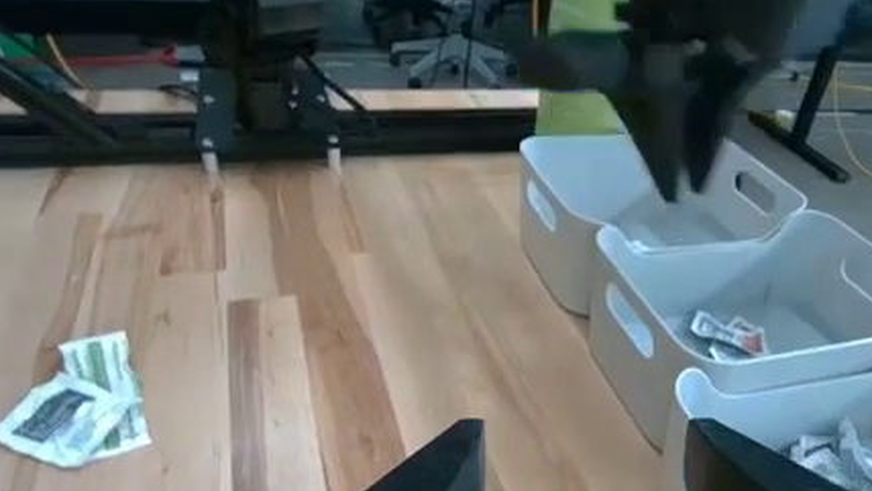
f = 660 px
The direction the white packet located at 68,412 must move sideways to be horizontally centred in the image is right.
Relative to the green-and-white strip packet located at 96,357, the gripper is on the right.
